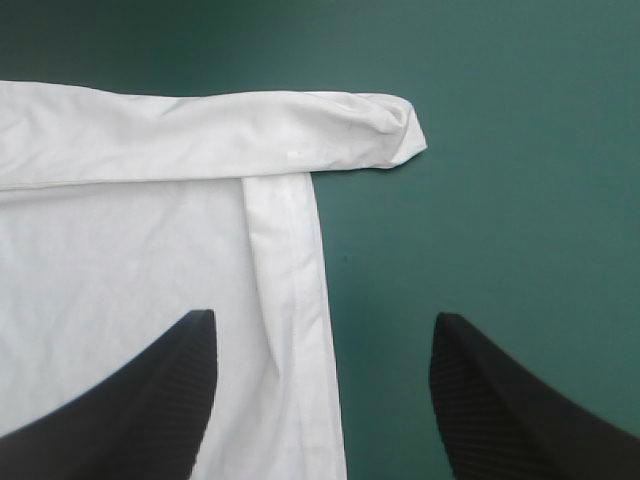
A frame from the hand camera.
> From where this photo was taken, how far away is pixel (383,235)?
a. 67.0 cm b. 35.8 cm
b
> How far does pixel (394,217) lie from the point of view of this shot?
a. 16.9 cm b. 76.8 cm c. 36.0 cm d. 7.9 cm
c
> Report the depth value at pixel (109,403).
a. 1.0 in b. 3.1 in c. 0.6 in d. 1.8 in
b
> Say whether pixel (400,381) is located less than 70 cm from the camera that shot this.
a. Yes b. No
a
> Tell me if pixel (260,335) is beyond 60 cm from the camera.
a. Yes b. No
b
